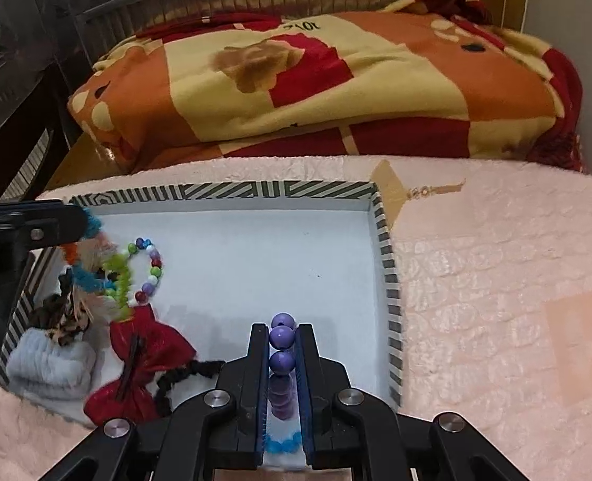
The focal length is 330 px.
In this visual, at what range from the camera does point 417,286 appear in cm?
25.4

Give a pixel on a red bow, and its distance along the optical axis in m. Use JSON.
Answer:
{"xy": [145, 368], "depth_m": 0.206}

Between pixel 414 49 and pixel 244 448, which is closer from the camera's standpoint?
pixel 244 448

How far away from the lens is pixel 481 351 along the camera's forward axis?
215 millimetres

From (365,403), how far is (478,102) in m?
0.304

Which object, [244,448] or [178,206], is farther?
[178,206]

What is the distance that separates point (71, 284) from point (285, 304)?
0.194m

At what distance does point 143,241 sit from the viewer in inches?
11.26

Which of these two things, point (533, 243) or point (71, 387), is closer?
point (71, 387)

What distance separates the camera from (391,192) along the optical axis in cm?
30.4

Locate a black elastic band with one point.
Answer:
(184,373)

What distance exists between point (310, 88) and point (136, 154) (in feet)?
0.676

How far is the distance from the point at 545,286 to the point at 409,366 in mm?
165

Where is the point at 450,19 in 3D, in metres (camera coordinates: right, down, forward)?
(0.266, -0.374, 0.410)

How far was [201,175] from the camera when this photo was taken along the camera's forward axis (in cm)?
31.2

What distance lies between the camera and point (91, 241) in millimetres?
145

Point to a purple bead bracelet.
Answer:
(282, 336)

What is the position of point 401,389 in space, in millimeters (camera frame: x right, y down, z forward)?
(63, 86, 169)

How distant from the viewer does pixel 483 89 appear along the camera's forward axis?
0.257m

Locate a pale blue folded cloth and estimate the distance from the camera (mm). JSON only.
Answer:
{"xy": [52, 364], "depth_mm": 187}

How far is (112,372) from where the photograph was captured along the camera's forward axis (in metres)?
0.215
